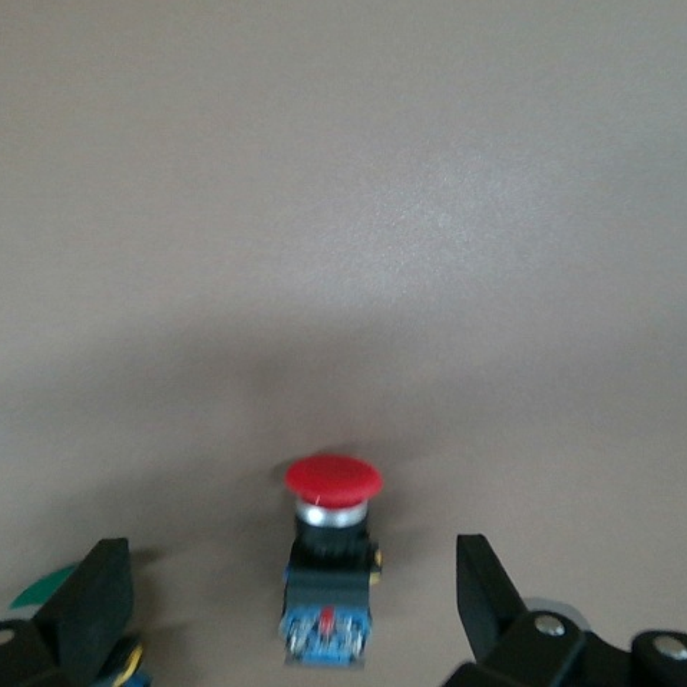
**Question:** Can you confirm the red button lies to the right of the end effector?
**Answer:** Yes

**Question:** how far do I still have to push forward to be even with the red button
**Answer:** ~2.4 in

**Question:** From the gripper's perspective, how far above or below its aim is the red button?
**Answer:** Down: 1.3 in

